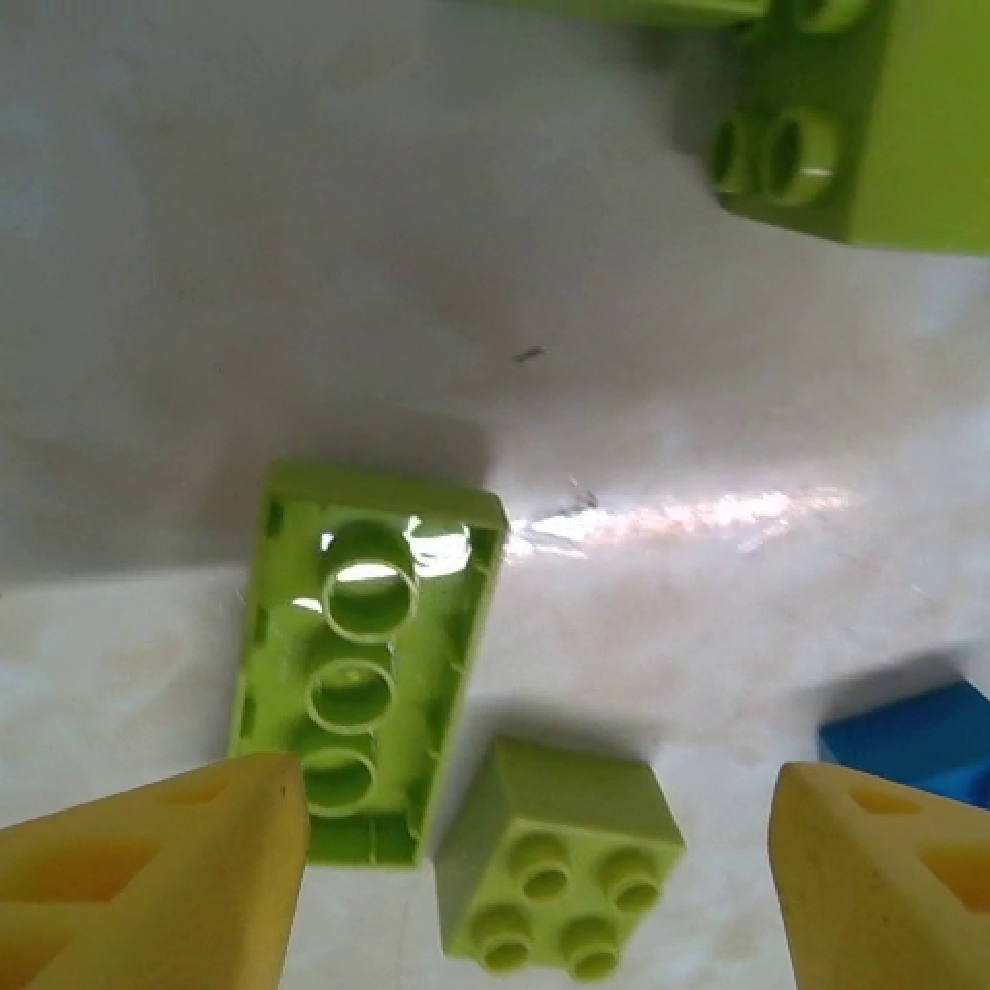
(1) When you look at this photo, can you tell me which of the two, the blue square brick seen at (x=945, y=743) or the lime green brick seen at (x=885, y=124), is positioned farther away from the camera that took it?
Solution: That's the blue square brick.
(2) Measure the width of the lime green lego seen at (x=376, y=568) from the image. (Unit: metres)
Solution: I'd put it at 0.030 metres.
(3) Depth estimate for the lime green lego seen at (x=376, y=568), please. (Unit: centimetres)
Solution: I'd say 11.0 centimetres.
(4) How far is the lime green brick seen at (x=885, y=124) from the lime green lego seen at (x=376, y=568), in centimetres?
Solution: Roughly 7.8 centimetres in a straight line.
